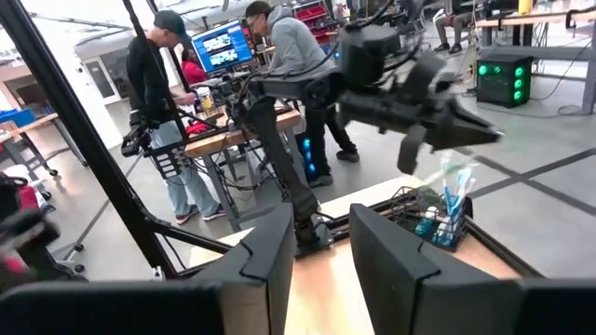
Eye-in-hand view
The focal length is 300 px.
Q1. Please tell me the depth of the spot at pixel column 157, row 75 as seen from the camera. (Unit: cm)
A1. 184.9

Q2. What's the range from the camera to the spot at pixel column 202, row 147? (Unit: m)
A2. 1.873

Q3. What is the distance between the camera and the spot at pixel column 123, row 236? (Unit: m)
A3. 2.789

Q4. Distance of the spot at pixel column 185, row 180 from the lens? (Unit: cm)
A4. 210.8

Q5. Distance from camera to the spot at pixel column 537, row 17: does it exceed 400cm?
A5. no

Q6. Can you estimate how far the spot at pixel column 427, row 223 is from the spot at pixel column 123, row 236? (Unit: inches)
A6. 112.8

